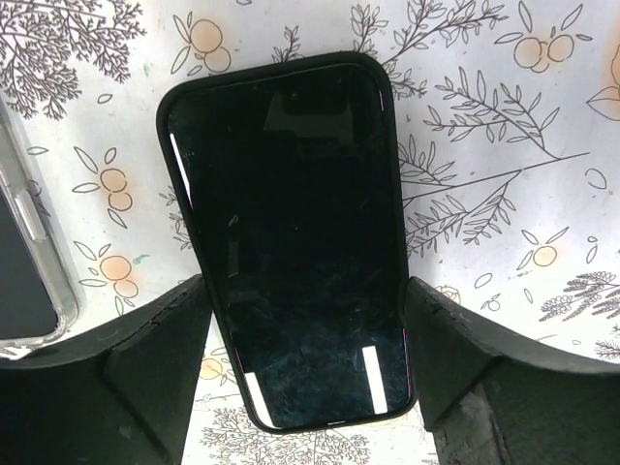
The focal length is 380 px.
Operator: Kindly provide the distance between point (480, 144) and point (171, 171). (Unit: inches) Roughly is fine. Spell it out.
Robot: Four inches
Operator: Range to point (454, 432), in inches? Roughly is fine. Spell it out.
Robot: Four inches
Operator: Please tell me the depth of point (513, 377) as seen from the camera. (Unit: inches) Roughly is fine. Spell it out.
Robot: Three inches
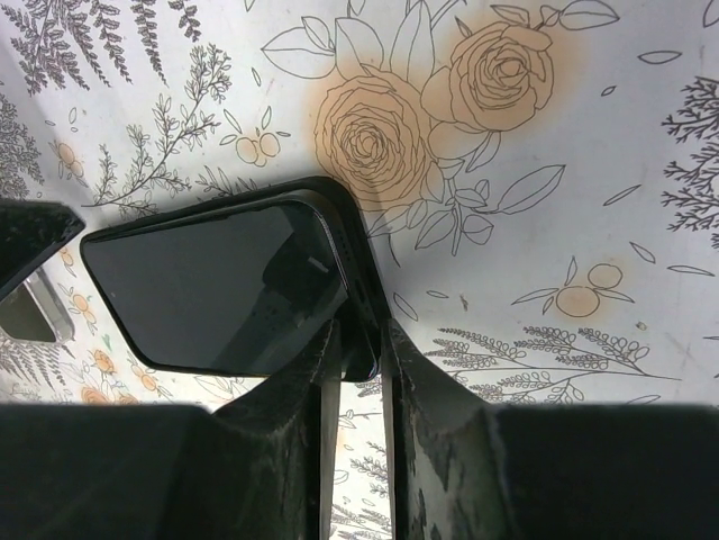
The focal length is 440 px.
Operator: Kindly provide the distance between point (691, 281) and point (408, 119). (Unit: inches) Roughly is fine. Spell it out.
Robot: Three inches
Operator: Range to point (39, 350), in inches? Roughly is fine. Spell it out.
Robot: Twelve inches
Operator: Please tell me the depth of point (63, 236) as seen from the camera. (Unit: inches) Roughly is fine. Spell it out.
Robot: Seven inches
